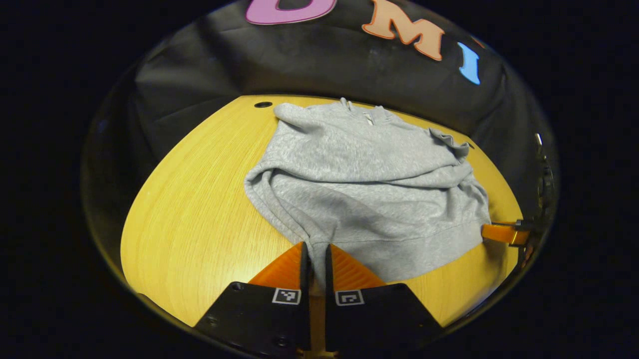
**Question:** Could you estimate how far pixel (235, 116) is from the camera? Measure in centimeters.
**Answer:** 33.7 centimeters

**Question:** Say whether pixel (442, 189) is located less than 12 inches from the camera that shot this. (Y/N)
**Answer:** Y

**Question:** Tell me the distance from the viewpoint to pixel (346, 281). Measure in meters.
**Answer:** 0.079 meters

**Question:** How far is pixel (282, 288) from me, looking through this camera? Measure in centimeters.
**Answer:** 7.0 centimeters

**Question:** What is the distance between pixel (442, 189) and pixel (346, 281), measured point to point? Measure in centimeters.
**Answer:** 22.4 centimeters

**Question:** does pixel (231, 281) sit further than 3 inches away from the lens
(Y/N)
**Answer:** Y

